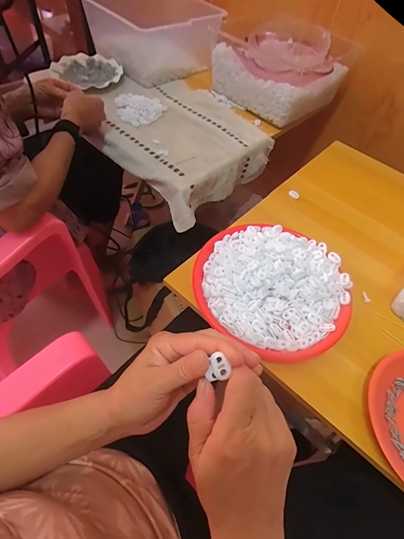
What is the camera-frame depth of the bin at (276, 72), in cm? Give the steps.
Edges: (219, 32), (334, 95)
Actual size across the view ≈ 35.2 cm
Apparent size = √((334 - 219)² + (95 - 32)²) = 131 px
Focal length ≈ 320 px
Distance from the camera = focal length · actual size / apparent size = 320 · 35.2 / 131 = 86.0 cm
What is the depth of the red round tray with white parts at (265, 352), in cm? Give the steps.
Edges: (207, 241), (322, 354)
Actual size across the view ≈ 25.2 cm
Apparent size = √((322 - 207)² + (354 - 241)²) = 161 px
Distance from the camera = focal length · actual size / apparent size = 320 · 25.2 / 161 = 50.1 cm
